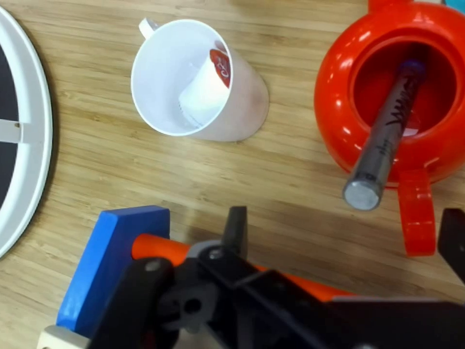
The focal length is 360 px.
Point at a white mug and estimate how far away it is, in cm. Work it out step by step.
Position in the image: (248, 108)
Endpoints: (131, 72), (266, 87)
Size in pixels = √((266 - 131)² + (87 - 72)²) = 136 px
True size ≈ 9.7 cm
Distance = focal length · true size / size in pixels = 360 · 9.7 / 136 = 25.7 cm
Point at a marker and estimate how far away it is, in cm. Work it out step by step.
Position in the image: (387, 138)
Endpoints: (371, 128), (399, 142)
Size in pixels = √((399 - 371)² + (142 - 128)²) = 31 px
True size ≈ 1.4 cm
Distance = focal length · true size / size in pixels = 360 · 1.4 / 31 = 16.3 cm
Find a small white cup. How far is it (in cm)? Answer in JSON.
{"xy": [204, 94], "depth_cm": 24.9}
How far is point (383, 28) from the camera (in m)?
0.185
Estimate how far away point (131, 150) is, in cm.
33.0
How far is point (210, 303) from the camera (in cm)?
11.5
